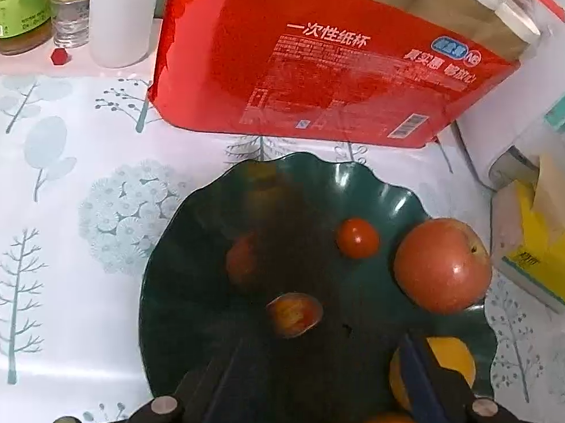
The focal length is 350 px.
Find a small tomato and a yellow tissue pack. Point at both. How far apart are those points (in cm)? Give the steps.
Small tomato: at (358, 238), depth ≈ 23.6 cm
Yellow tissue pack: at (546, 251), depth ≈ 29.0 cm
Gap across the image ≈ 19.3 cm
Depth gap = 29.0 − 23.6 = 5.4 cm
Straight-line distance = √(gap across the image² + depth gap²) = √(19.3² + 5.4²) = 20.0 cm
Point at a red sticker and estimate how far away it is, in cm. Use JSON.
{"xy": [60, 57], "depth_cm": 22.1}
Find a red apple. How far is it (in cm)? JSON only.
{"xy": [441, 266], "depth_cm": 21.8}
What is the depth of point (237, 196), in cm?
21.8
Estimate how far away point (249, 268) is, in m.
0.213
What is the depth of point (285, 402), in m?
0.186
